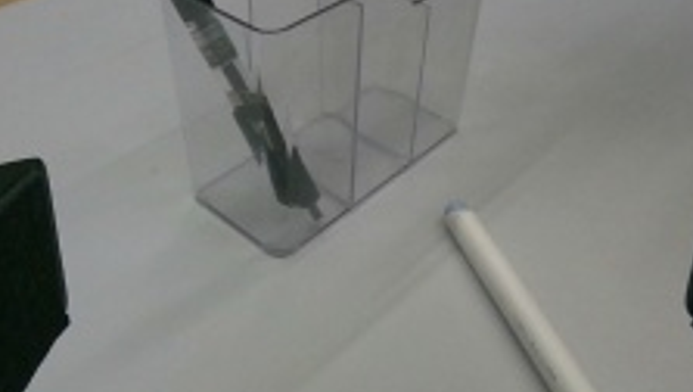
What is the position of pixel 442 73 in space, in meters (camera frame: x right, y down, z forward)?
(0.042, -0.054, 0.300)

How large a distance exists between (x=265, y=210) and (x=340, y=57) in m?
0.068

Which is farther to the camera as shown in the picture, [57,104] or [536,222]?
[57,104]

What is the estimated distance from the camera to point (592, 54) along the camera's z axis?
15.93 inches

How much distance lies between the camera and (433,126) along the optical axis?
32.0cm

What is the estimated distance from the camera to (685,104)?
1.202 feet

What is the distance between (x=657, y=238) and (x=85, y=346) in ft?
0.773

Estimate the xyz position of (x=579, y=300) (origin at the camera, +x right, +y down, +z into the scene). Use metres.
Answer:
(0.091, 0.041, 0.264)

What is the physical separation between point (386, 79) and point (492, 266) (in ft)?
0.274

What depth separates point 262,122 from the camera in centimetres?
23.7

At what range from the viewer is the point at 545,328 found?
239mm

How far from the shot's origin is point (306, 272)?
10.69 inches

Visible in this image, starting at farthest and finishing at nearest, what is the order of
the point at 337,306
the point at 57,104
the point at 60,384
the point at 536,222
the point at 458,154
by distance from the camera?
the point at 57,104, the point at 458,154, the point at 536,222, the point at 337,306, the point at 60,384

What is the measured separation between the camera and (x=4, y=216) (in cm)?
7.4

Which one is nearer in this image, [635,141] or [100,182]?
[100,182]

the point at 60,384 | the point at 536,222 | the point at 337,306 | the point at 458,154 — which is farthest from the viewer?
the point at 458,154

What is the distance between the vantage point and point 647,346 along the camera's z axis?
0.812ft

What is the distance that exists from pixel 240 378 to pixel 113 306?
61mm

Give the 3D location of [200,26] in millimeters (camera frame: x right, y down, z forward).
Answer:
(-50, -57, 229)

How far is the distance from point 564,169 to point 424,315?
4.55 inches

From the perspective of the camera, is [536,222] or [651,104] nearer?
[536,222]

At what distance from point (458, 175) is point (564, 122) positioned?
74 millimetres

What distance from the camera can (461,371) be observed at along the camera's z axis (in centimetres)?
23.8
